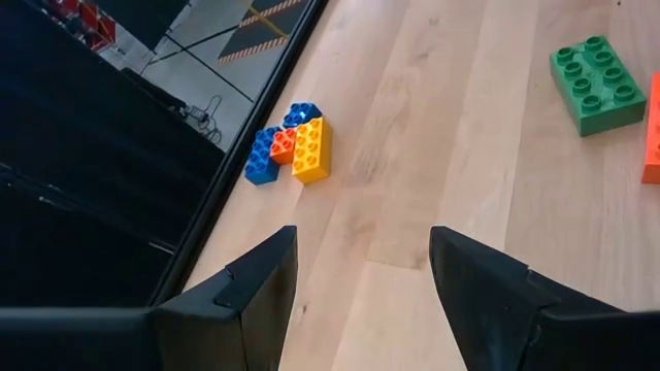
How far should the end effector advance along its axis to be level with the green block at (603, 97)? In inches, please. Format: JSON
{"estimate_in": 4.4}

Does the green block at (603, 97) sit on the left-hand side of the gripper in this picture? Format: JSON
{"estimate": false}

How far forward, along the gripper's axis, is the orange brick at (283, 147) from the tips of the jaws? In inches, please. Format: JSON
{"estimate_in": 9.9}

